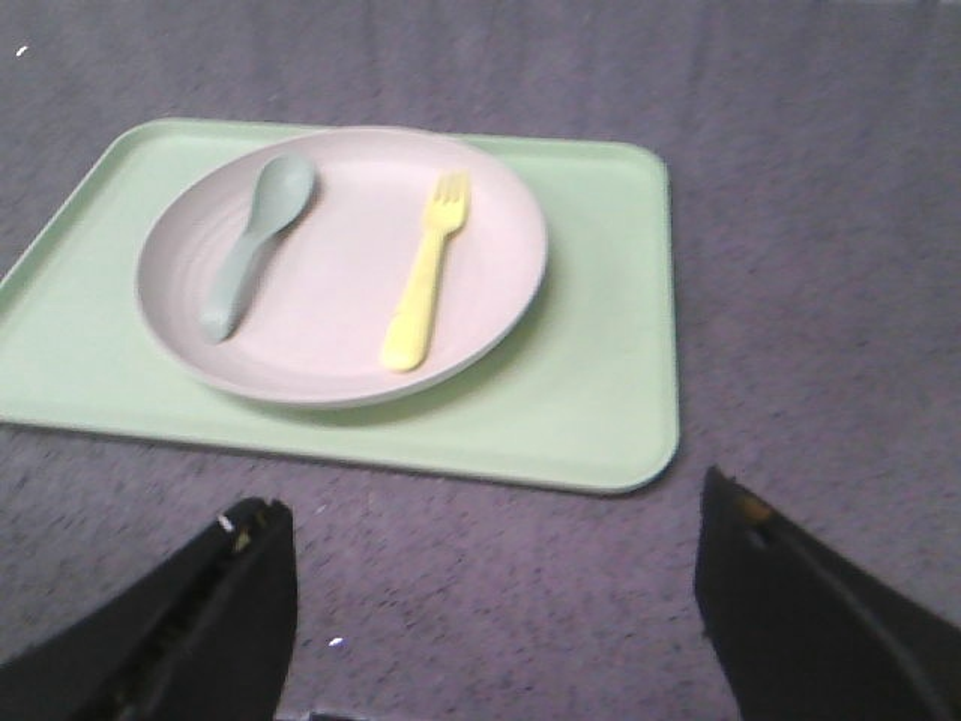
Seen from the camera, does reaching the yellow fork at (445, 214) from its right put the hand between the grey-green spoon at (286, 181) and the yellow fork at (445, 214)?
no
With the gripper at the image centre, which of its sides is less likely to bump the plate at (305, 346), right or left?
right
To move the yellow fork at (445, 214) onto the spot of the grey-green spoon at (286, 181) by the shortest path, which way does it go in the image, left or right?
left
